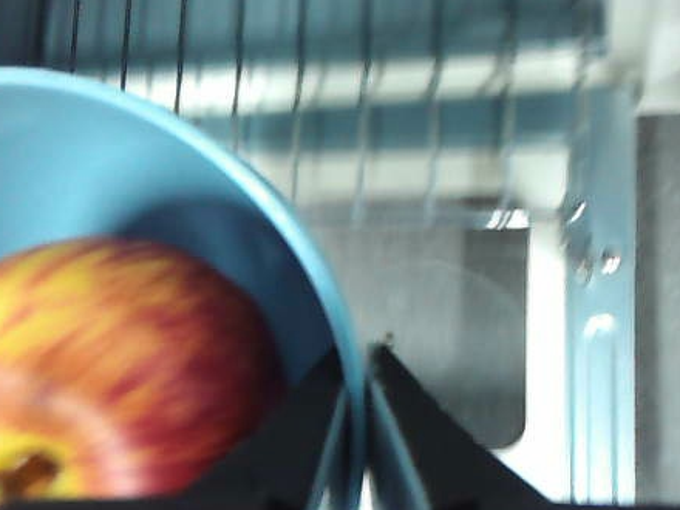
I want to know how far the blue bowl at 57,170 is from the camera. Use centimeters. 15 cm
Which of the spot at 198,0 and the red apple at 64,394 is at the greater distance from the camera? the spot at 198,0
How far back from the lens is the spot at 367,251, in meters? 0.30 m
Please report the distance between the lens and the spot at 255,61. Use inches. 11 in
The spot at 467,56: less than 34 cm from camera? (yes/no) yes
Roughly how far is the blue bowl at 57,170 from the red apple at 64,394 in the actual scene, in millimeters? 54 mm
